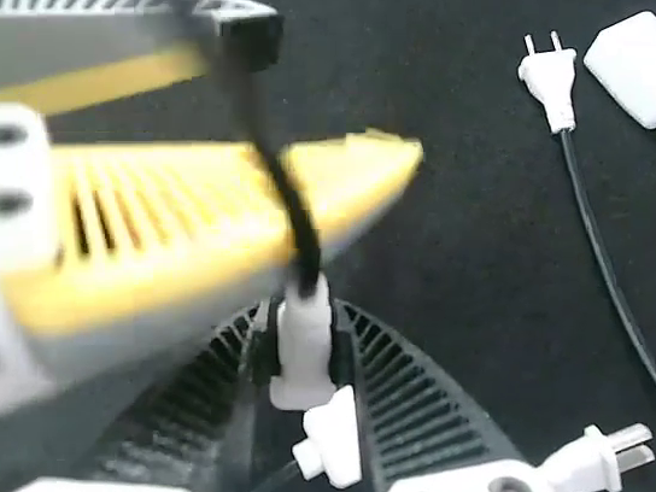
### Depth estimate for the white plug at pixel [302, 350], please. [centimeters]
12.1cm

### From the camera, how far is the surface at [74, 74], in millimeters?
100mm

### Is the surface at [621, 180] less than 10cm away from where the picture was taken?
no

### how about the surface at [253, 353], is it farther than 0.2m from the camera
no

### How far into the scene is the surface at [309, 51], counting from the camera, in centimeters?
28.4cm

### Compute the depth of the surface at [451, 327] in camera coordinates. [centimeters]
21.6cm

